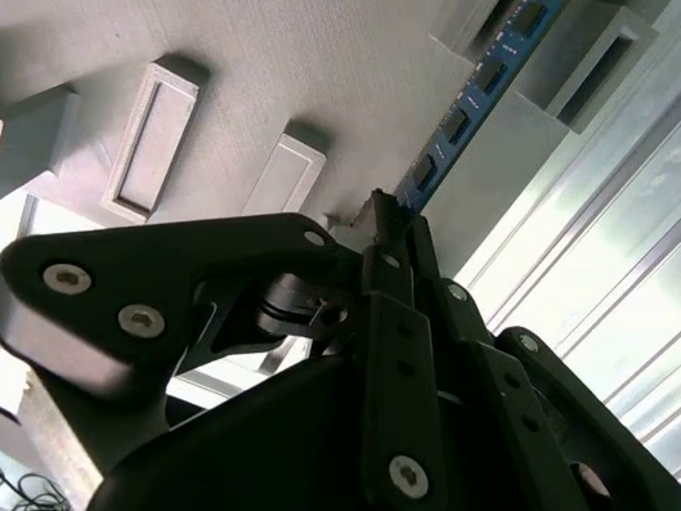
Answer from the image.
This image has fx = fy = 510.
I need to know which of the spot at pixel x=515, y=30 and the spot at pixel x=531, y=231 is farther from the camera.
The farther one is the spot at pixel x=531, y=231.

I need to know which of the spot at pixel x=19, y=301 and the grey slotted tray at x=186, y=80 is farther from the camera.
The farther one is the grey slotted tray at x=186, y=80.

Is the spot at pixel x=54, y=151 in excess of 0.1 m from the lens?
yes

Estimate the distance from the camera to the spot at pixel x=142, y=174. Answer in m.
Maybe 0.184 m.

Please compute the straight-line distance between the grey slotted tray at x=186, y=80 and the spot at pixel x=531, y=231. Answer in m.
They're about 0.143 m apart.

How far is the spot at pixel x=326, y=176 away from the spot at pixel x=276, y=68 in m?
It comes to 0.042 m.

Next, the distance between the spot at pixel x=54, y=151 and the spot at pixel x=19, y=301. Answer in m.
Looks like 0.141 m.

